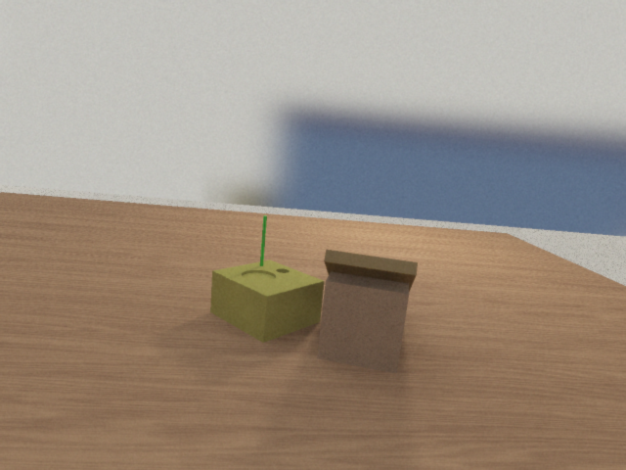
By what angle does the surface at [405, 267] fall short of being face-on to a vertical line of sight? 60 degrees
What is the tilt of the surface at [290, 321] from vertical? 0 degrees
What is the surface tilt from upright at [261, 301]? 0 degrees
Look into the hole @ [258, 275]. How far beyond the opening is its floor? 0.4 centimetres
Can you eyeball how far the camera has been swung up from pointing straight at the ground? 77 degrees
